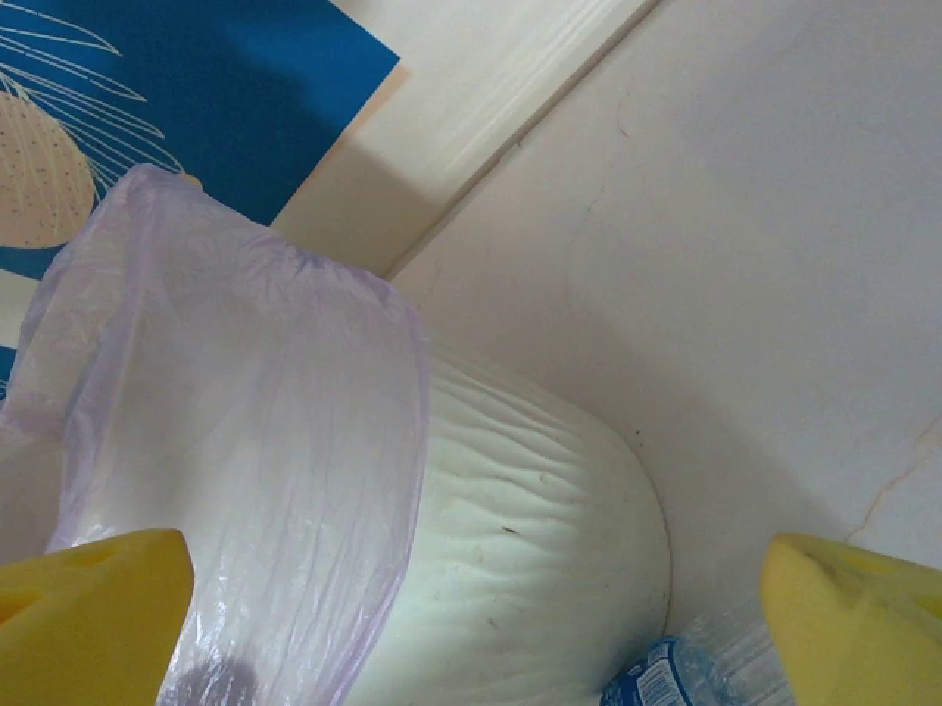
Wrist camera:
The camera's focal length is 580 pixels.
> To get the tool pointing straight at the blue-labelled bottle located at 692,669, which way do I go and by how much (m)? Number only. Use signs: + is right and down.
(+0.095, +0.162)
> What advance is still needed to bring the fingertips level with the bin located at 515,530 (m)? Number only.
0.104
> Check whether the end effector's approach axis comes within 0.02 m of the pink liner located at 236,441. (Y/N)
N
> For the next grasp on the bin located at 515,530, shift left or shift right?
right
> What forward distance along the tool axis separates the fingertips from the blue-labelled bottle located at 692,669 (m)? Number only.
0.092
